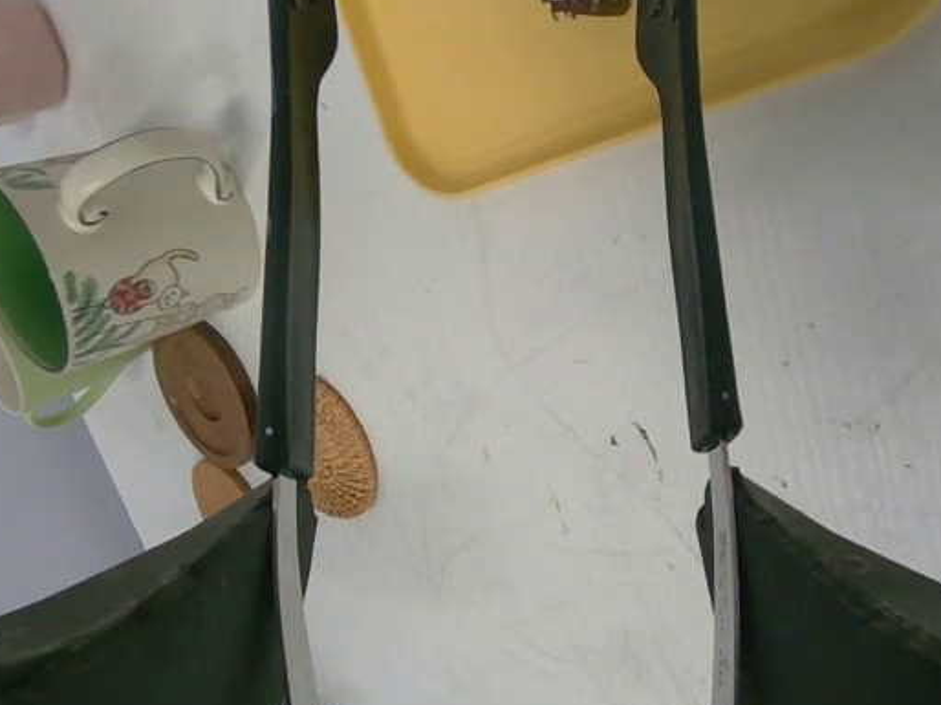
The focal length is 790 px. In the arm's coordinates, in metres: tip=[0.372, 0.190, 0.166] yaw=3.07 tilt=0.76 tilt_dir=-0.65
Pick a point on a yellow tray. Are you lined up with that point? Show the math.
Yellow tray: pixel (511, 88)
Where the gripper would land if lowered straight down: (802, 270)
Gap right in the image ≈ -0.117 m
Gap up in the image ≈ 0.046 m
Image right, in the arm's axes = (cos(yaw), sin(yaw)) = (cos(3.07), sin(3.07)) = (-0.997, 0.072)
Image up, in the arm's axes = (-sin(yaw), cos(yaw)) = (-0.072, -0.997)
Move = gap right × image right + gap up × image up = -0.117 × (-0.997, 0.072) + 0.046 × (-0.072, -0.997) = (0.113, -0.054) m
Target = tip + move = (0.372, 0.190) + (0.113, -0.054) = (0.485, 0.136) m
Length of the move = √(0.113² + (-0.054)²) = 0.125 m
Lined up (within 0.02 m)? 0.125 ≥ 0.02, so no
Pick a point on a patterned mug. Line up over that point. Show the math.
Patterned mug: pixel (112, 238)
Where the gripper would land if lowered straight down: (802, 270)
Gap right in the image ≈ -0.298 m
Gap up in the image ≈ -0.028 m, after correcting for the viewing angle (in raw pixels, the point is above the landing spot)
Image right, in the arm's axes = (cos(yaw), sin(yaw)) = (cos(3.07), sin(3.07)) = (-0.997, 0.072)
Image up, in the arm's axes = (-sin(yaw), cos(yaw)) = (-0.072, -0.997)
Move = gap right × image right + gap up × image up = -0.298 × (-0.997, 0.072) + (-0.028) × (-0.072, -0.997) = (0.299, 0.006) m
Target = tip + move = (0.372, 0.190) + (0.299, 0.006) = (0.671, 0.196) m
Length of the move = √(0.299² + 0.006²) = 0.299 m
Lined up already (within 0.02 m)? 0.299 ≥ 0.02, so no
